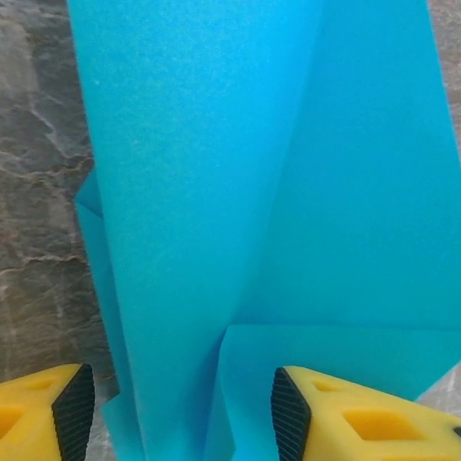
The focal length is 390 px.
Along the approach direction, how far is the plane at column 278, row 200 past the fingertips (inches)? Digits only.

1.1

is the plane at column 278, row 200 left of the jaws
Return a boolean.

False

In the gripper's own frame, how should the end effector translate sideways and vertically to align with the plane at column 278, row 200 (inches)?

right: 1.0, up: 1.4

